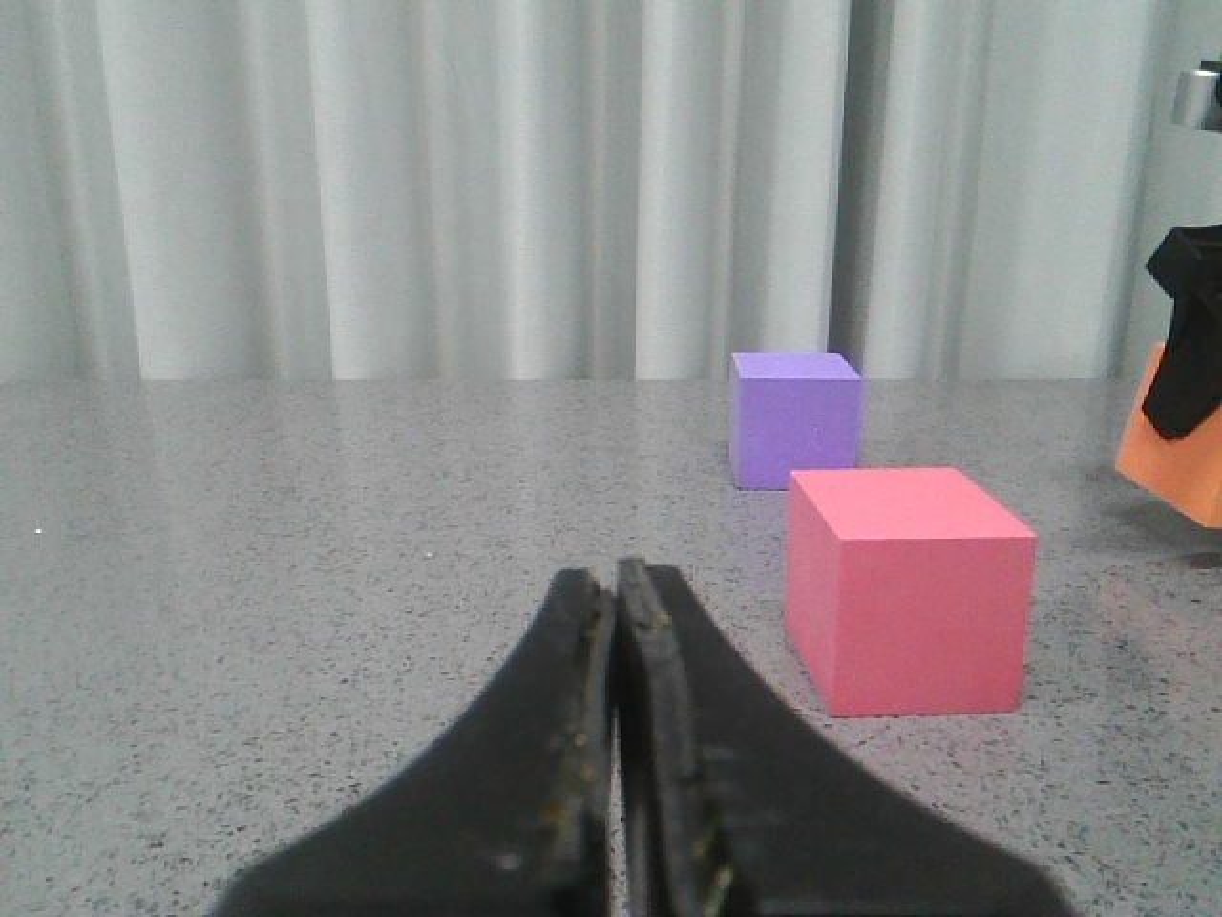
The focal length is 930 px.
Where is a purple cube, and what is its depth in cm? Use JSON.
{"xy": [795, 402], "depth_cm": 47.5}
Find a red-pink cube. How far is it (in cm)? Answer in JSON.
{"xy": [909, 568], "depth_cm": 28.4}
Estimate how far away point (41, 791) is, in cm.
26.5
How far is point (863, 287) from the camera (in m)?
0.72
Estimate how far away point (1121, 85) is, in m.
0.66
